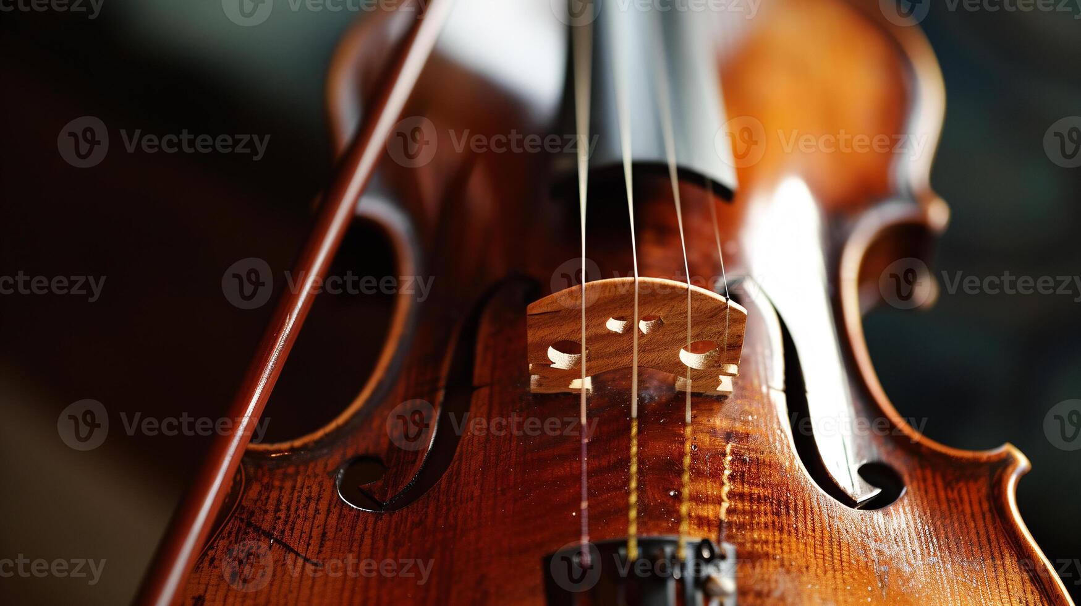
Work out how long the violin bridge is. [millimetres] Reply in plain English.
Best guess, 37 mm.
